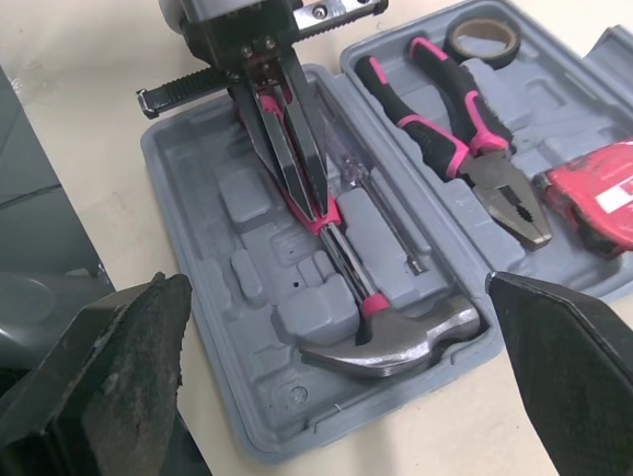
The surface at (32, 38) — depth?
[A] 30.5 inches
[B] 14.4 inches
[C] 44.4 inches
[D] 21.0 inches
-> [B]
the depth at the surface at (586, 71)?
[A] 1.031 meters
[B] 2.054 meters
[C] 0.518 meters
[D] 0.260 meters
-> [D]
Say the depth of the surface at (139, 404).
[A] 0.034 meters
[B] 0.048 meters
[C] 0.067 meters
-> [C]
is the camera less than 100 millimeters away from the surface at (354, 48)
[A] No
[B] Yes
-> [A]
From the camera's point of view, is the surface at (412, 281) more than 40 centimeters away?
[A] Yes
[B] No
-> [B]
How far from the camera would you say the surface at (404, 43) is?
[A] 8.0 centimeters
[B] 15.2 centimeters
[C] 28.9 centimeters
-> [C]
